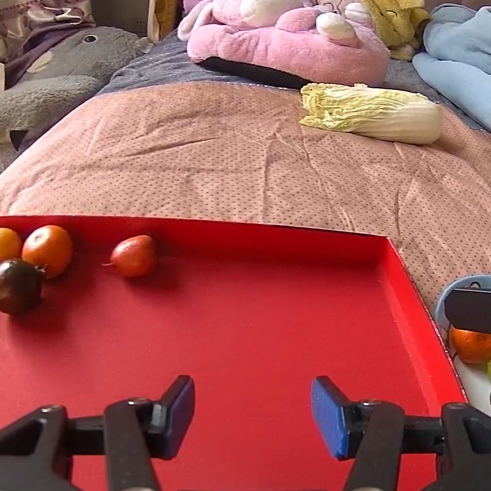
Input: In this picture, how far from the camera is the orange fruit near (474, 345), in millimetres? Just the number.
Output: 250
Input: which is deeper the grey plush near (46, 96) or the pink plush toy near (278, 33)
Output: grey plush
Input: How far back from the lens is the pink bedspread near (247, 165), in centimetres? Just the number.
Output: 41.4
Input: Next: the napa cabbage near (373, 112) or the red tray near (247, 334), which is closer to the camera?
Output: red tray
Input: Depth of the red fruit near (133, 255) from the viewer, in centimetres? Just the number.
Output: 25.7
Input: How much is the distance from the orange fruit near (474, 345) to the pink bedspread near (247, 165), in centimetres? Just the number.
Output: 29.2
